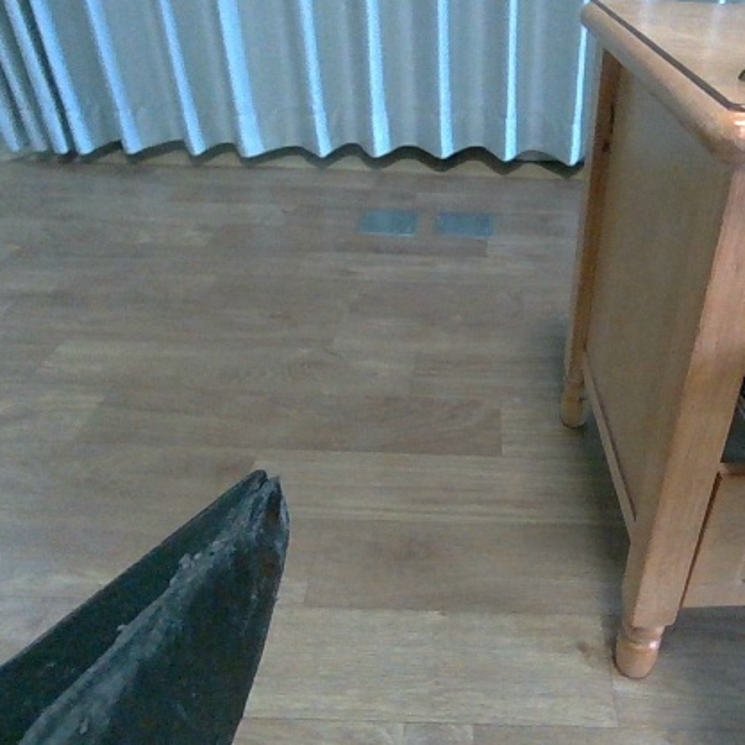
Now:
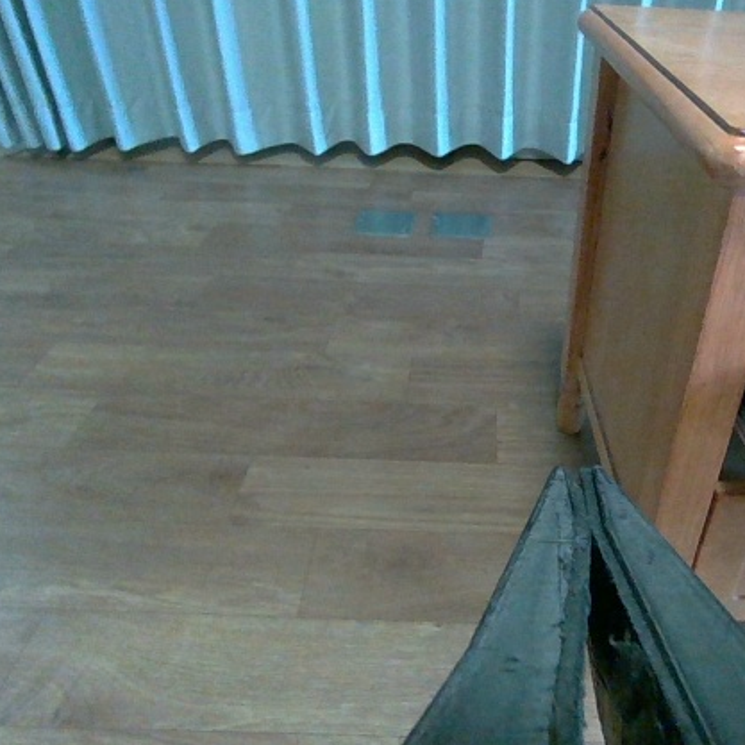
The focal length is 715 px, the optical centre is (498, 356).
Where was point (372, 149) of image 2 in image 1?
[376, 151]
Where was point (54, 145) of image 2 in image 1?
[61, 149]
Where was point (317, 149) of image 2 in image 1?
[321, 151]
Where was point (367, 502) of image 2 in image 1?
[372, 495]
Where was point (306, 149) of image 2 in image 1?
[311, 151]
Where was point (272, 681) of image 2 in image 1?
[278, 668]
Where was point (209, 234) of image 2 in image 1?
[215, 235]
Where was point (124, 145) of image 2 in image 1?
[130, 148]
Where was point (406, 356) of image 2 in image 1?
[411, 352]
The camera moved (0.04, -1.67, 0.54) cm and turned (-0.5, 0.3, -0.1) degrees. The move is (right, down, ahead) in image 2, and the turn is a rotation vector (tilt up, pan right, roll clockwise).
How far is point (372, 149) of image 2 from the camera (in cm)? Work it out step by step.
Match in image 1: (376, 151)
Lens distortion: small
Without the rotation = (376, 151) rotated by (0.5, -0.3, 0.1) degrees = (372, 144)
Parallax in y = 144 − 149 = -5 px, too small to triangulate
Depth by eye ≈ 199.8 cm
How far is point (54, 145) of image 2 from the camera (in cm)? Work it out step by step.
Match in image 1: (61, 149)
Lens distortion: small
Without the rotation = (61, 149) rotated by (0.5, -0.3, 0.1) degrees = (55, 141)
Parallax in y = 141 − 145 = -4 px, too small to triangulate
Depth by eye ≈ 194.8 cm
